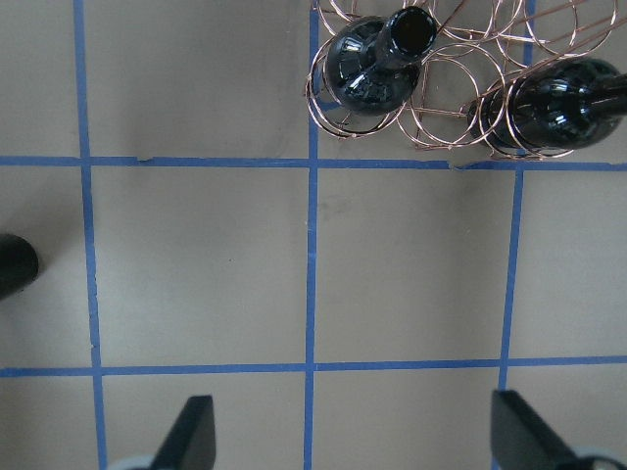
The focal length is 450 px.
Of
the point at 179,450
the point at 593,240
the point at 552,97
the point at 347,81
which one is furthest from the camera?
the point at 593,240

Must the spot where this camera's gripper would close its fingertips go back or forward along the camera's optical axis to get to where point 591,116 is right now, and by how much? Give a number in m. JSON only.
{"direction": "forward", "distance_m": 0.169}

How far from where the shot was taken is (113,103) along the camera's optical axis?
0.474m

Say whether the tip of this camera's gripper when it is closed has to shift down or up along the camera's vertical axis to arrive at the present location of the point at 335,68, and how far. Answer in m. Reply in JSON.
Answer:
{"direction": "up", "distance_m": 0.181}

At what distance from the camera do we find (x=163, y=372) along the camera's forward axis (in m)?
0.522

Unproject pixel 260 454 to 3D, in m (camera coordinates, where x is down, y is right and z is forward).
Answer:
(0.269, -0.072, 0.546)

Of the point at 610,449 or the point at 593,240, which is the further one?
the point at 610,449

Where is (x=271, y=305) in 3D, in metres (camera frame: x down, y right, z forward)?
(0.085, -0.054, 0.520)

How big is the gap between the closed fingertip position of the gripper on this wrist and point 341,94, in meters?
0.243

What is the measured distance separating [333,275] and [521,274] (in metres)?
0.224

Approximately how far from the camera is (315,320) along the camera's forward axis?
1.726 feet

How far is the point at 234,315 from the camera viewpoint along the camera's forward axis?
0.518 metres

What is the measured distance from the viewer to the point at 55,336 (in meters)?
0.507

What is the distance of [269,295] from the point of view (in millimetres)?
518

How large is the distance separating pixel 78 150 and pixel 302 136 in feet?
0.778

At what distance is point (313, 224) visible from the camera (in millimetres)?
509

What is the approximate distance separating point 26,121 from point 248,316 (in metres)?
0.313

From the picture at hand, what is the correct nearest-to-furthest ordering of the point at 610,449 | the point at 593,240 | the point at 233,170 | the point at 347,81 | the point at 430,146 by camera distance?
the point at 347,81 < the point at 430,146 < the point at 233,170 < the point at 593,240 < the point at 610,449

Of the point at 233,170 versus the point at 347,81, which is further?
the point at 233,170

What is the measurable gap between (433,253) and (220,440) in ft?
1.102

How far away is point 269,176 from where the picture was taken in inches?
19.58

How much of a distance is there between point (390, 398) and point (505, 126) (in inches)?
13.24

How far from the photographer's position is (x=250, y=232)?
50.5cm

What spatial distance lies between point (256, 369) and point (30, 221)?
0.296 meters

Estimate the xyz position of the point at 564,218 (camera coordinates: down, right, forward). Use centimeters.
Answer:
(-1.6, 28.7, 52.9)

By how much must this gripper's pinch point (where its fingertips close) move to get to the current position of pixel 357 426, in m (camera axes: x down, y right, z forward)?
(0.176, 0.035, 0.390)

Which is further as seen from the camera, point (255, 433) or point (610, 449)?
point (610, 449)
